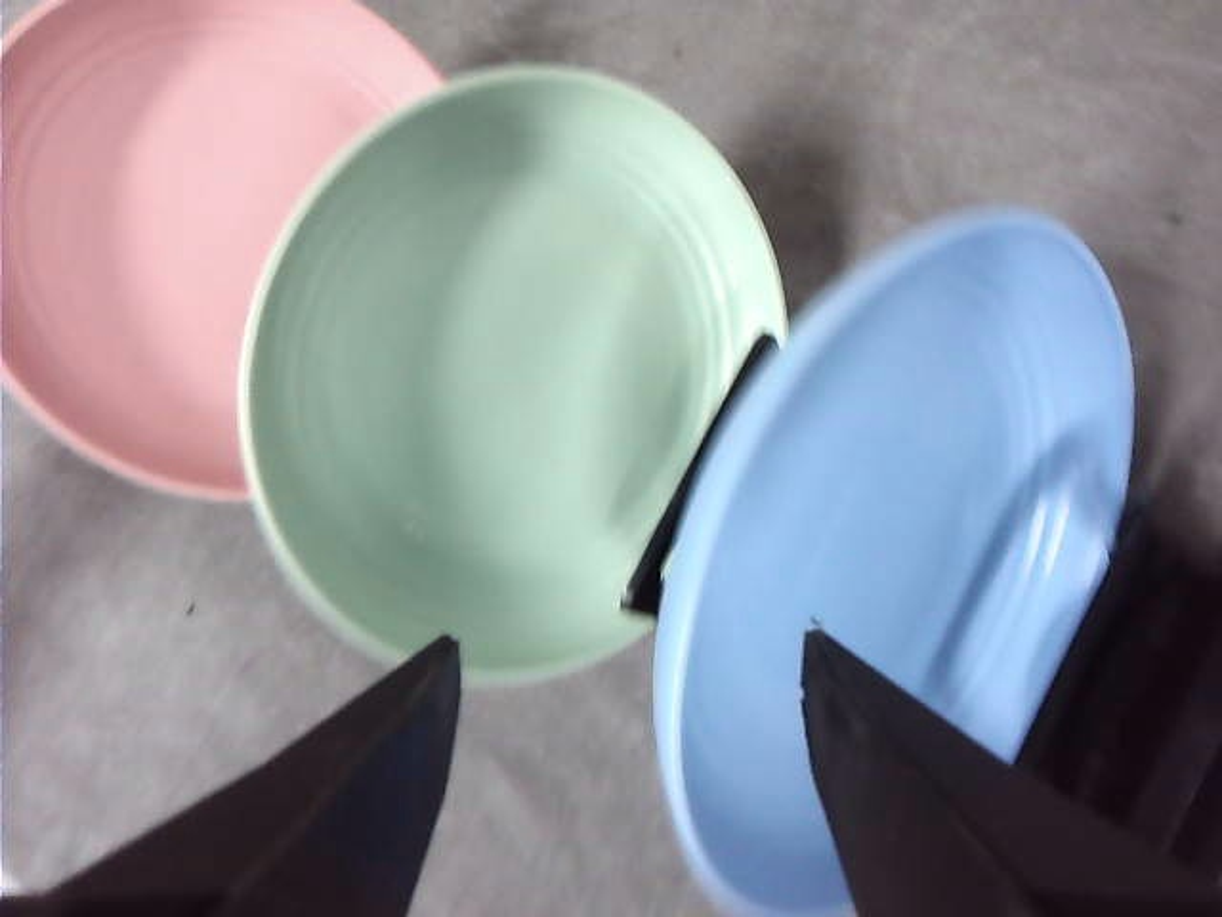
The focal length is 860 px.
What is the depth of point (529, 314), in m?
0.301
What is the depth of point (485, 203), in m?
0.278
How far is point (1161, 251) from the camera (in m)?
0.330
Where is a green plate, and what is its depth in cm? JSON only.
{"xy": [516, 300], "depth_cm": 29.7}
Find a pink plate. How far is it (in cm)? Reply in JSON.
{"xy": [172, 125], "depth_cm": 33.5}
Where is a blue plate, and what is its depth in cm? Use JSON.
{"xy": [913, 476], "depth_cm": 25.5}
